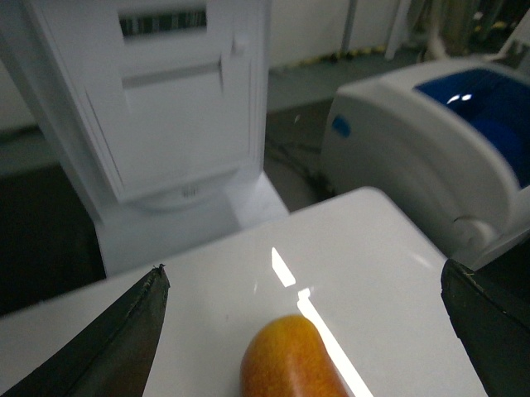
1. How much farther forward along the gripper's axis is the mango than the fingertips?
4.5 cm.
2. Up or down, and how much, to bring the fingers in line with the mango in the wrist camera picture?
Down 10.7 cm.
